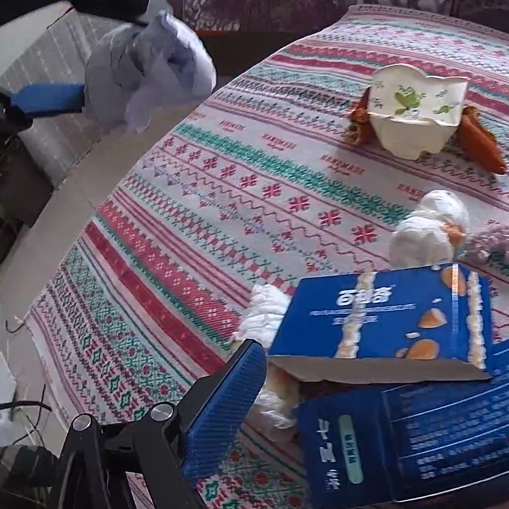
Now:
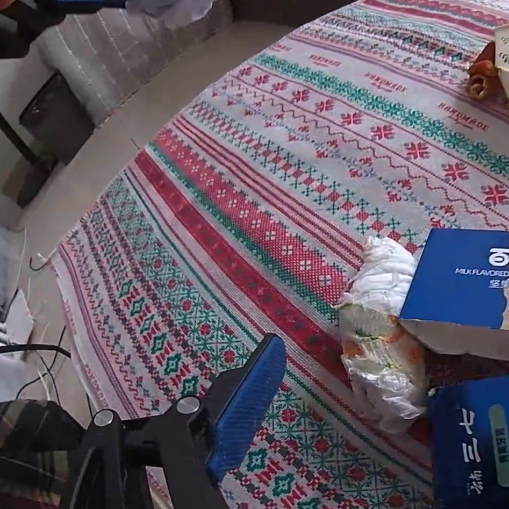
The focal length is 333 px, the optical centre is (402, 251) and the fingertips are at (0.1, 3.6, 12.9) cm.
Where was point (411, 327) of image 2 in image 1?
[276, 360]
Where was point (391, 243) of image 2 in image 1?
[269, 288]
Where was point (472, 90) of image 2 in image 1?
[351, 137]
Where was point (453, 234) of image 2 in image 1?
[313, 281]
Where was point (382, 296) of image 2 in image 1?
[256, 333]
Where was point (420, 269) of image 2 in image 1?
[289, 310]
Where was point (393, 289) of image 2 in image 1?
[265, 326]
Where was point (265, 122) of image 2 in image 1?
[183, 190]
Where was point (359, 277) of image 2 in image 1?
[243, 319]
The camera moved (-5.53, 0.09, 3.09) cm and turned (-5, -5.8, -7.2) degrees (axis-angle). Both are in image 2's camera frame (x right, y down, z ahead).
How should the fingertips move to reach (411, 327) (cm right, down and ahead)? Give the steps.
Same point in image 1: (276, 360)
Lens distortion: too large to triangulate
Estimated depth ≈ 12.7 cm
Right of the camera = (x - centre x) × depth / focal length = (411 - 402) × 12.7 / 333 = 0.3 cm
Down from the camera = (y - centre y) × depth / focal length = (327 - 251) × 12.7 / 333 = 2.9 cm
Offset = (right, down, depth) - fingertips = (0.3, 2.9, 12.7) - (0.1, 3.6, 12.9) = (0.2, -0.7, -0.2) cm
Between the fingers? yes
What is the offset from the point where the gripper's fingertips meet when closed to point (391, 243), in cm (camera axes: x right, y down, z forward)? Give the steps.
Same point in image 1: (269, 288)
Lens distortion: too large to triangulate
Estimated depth ≈ 15.8 cm
Right of the camera = (x - centre x) × depth / focal length = (391 - 402) × 15.8 / 333 = -0.5 cm
Down from the camera = (y - centre y) × depth / focal length = (243 - 251) × 15.8 / 333 = -0.4 cm
Offset = (right, down, depth) - fingertips = (-0.5, -0.4, 15.8) - (0.1, 3.6, 12.9) = (-0.6, -4.0, 2.9) cm
Between the fingers? no
